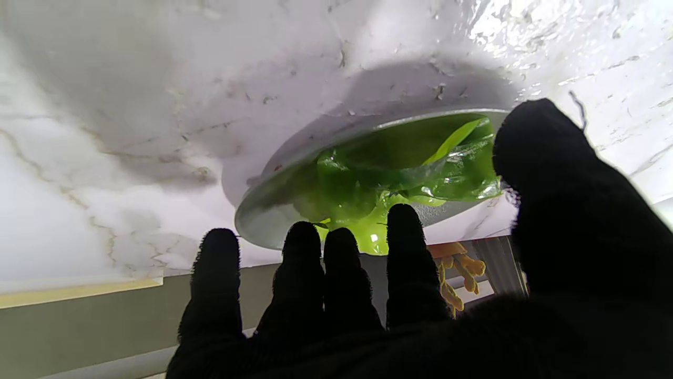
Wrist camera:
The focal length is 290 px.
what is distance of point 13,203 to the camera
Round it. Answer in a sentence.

Measured from the camera, point 13,203 is 5 inches away.

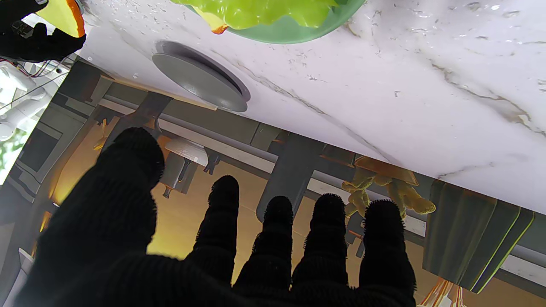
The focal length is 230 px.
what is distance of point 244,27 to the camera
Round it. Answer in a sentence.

Measured from the camera, point 244,27 is 6 inches away.

